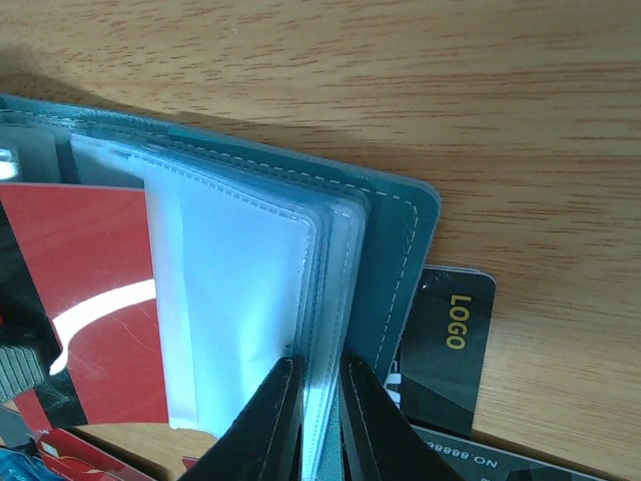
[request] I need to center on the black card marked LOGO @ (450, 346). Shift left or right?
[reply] Right.
